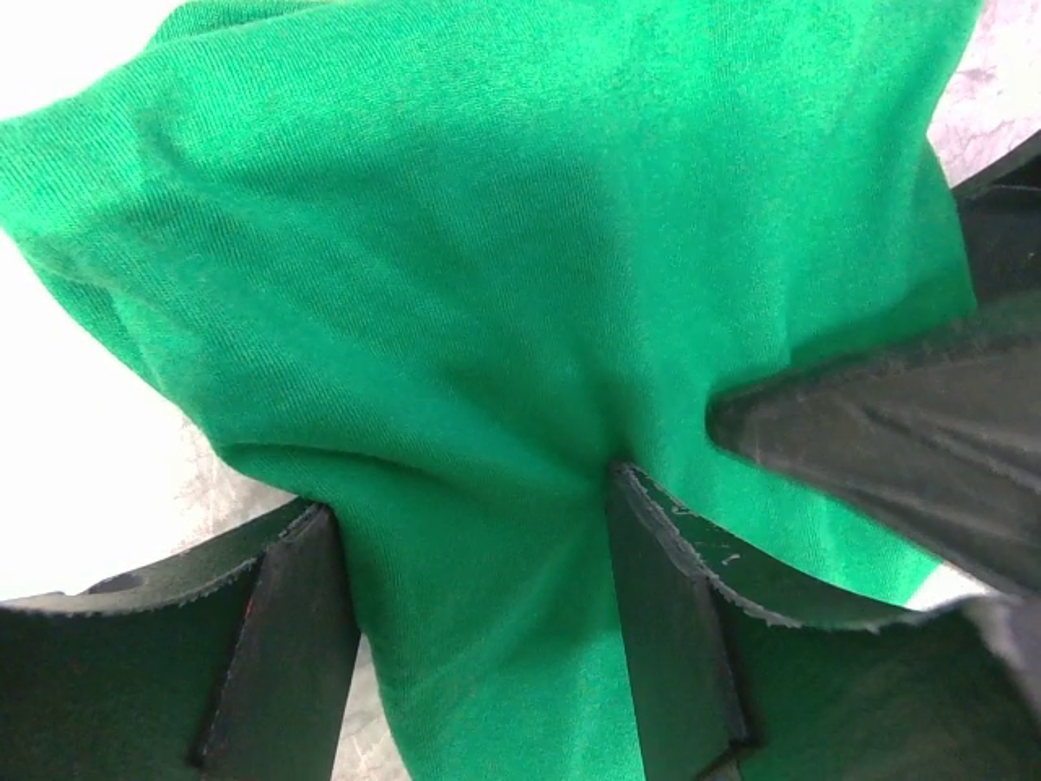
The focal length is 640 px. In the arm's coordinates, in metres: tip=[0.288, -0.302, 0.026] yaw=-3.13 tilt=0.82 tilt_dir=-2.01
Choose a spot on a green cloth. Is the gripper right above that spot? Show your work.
Green cloth: pixel (446, 256)
Spot straight below the gripper: (492, 470)
Gap right in the image ~ -0.015 m
Gap up in the image ~ 0.048 m
Image right, in the arm's axes = (cos(yaw), sin(yaw)) = (cos(-3.13), sin(-3.13)) = (-1.000, -0.012)
Image up, in the arm's axes = (-sin(yaw), cos(yaw)) = (0.012, -1.000)
Move = gap right * image right + gap up * image up = -0.015 * (-1.000, -0.012) + 0.048 * (0.012, -1.000) = (0.016, -0.048) m
Target = tip + move = (0.288, -0.302) + (0.016, -0.048) = (0.304, -0.350) m
Length of the move = sqrt(0.016**2 + (-0.048)**2) = 0.051 m
Lined up (within 0.02 m)? 0.051 >= 0.02, so no
